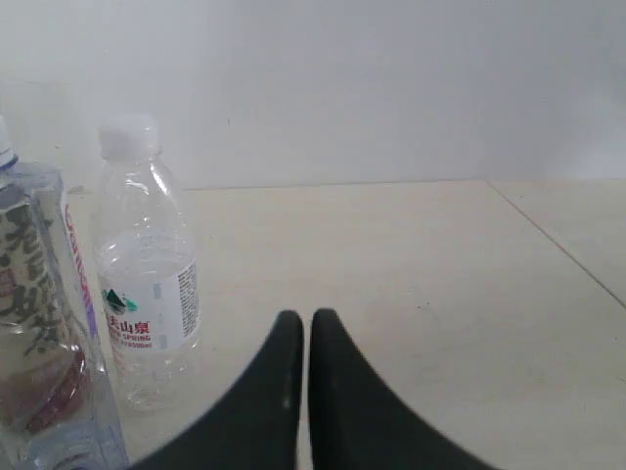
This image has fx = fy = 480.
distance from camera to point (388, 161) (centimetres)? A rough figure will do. 71 centimetres
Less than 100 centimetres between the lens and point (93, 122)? yes
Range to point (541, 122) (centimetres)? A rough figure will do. 70 centimetres
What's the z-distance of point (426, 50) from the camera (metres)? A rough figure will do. 0.63 metres
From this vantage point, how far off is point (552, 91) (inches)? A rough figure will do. 27 inches
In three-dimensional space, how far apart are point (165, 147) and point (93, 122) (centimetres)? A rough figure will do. 9 centimetres
